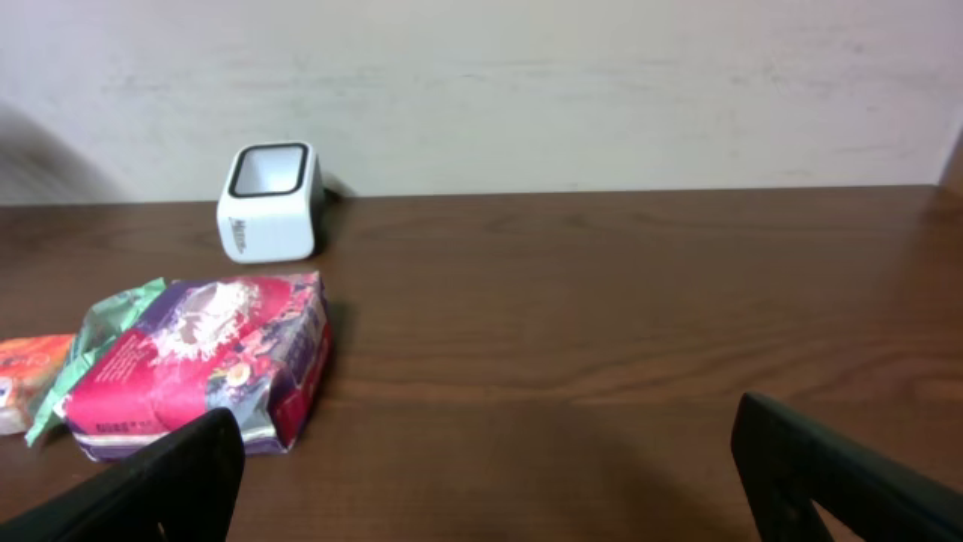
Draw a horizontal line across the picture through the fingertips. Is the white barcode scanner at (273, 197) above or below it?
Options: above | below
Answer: above
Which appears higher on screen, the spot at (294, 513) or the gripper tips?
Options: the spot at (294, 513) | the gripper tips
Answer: the gripper tips
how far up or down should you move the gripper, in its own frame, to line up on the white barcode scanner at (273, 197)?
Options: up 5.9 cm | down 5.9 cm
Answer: down 5.9 cm
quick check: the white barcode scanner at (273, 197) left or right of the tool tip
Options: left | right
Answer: left
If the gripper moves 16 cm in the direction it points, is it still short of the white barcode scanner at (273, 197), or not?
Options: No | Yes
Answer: Yes
